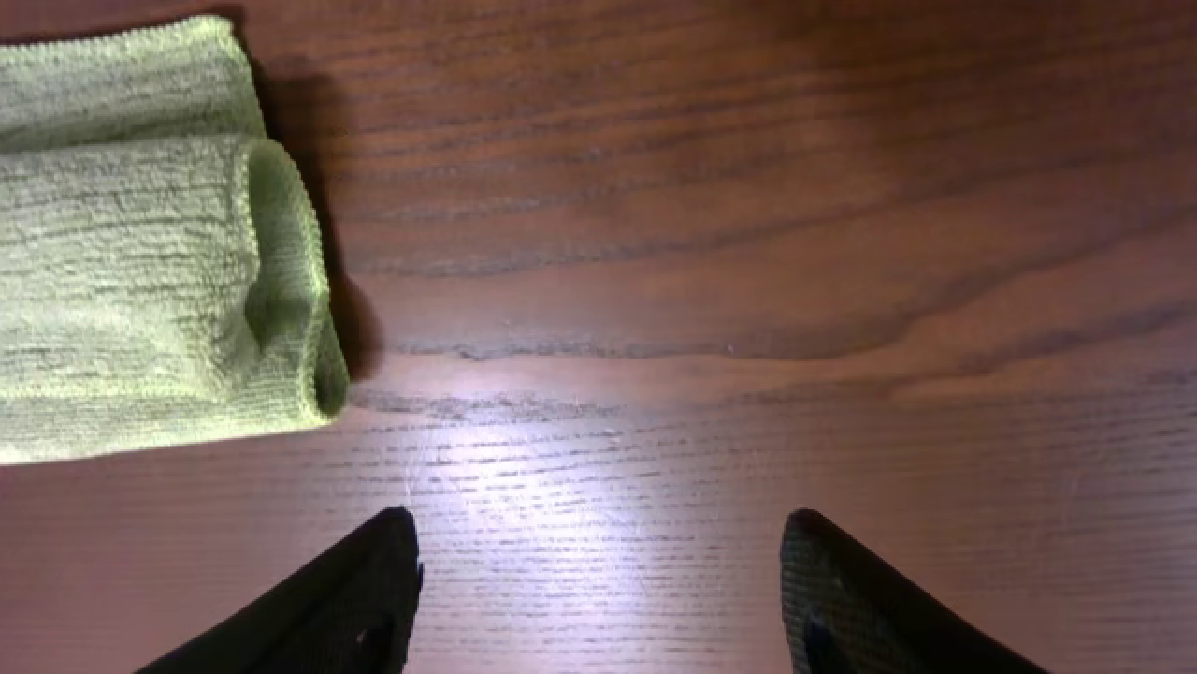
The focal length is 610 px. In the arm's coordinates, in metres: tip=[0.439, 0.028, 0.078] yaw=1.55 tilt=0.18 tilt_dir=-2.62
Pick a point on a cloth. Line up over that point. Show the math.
Cloth: pixel (169, 337)
Where the gripper would land: (622, 370)
Error right in the image: about -0.115 m
Error up in the image: about 0.017 m
Image right, in the arm's axes = (cos(yaw), sin(yaw)) = (cos(1.55), sin(1.55)) = (0.021, 1.000)
Image up, in the arm's axes = (-sin(yaw), cos(yaw)) = (-1.000, 0.021)
Move = error right * image right + error up * image up = -0.115 * (0.021, 1.000) + 0.017 * (-1.000, 0.021) = (-0.019, -0.115) m
Goal = tip + move = (0.439, 0.028) + (-0.019, -0.115) = (0.420, -0.087) m
Distance to move = sqrt((-0.019)^2 + (-0.115)^2) = 0.117 m
Lined up already (within 0.02 m)? 0.117 >= 0.02, so no
